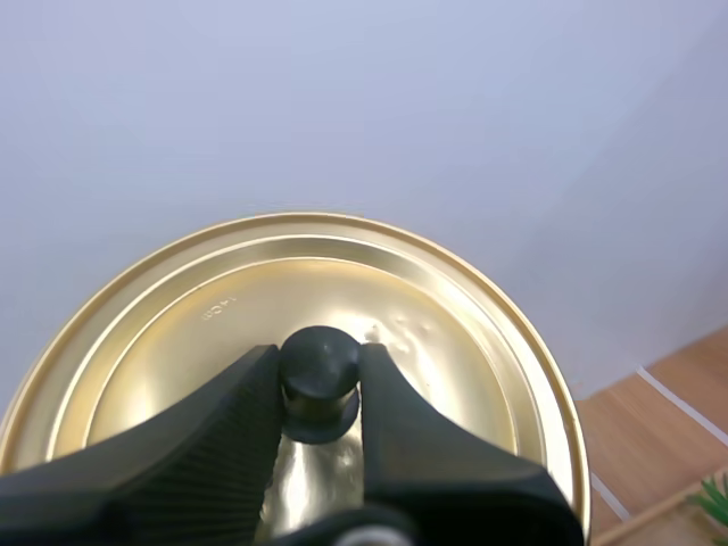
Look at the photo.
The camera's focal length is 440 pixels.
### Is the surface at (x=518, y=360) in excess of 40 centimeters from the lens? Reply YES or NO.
NO.

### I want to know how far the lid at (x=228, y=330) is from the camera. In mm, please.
180

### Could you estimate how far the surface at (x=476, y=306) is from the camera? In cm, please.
18.8

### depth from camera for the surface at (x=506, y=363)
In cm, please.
17.8

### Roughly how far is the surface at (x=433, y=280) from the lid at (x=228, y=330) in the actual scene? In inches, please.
3.5

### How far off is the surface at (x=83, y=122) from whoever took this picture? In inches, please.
9.3

